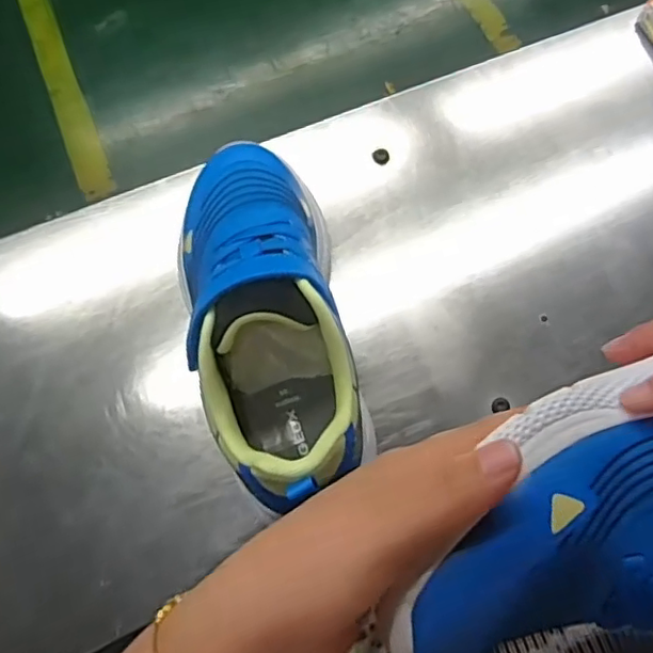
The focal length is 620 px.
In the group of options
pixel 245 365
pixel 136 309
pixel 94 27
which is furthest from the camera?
pixel 94 27

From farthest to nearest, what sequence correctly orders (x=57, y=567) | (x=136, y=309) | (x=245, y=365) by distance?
1. (x=136, y=309)
2. (x=57, y=567)
3. (x=245, y=365)

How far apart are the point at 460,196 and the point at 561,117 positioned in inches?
4.16

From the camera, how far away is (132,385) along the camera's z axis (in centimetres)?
42.0

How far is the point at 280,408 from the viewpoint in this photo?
377mm

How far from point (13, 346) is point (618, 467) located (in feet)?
1.211

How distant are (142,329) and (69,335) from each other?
44 mm

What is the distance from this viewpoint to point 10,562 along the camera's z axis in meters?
0.398

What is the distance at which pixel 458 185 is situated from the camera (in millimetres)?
435

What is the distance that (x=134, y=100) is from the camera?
513 mm

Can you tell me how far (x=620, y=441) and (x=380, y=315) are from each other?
20.1cm

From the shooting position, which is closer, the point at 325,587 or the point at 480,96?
the point at 325,587

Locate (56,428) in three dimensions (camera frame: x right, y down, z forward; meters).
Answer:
(-0.158, 0.056, 0.420)

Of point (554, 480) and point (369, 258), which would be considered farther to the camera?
point (369, 258)

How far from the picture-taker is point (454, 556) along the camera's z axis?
8.76 inches

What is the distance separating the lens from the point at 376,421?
399mm

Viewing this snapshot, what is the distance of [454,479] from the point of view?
0.692 feet

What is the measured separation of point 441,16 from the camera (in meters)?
0.505

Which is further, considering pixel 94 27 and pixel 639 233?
pixel 94 27

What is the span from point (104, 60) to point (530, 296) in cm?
40.1

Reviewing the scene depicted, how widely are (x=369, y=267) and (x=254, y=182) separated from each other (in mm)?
96

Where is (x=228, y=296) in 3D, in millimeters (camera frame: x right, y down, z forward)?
(-46, -18, 325)

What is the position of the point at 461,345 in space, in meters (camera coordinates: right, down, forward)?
(0.091, 0.010, 0.400)
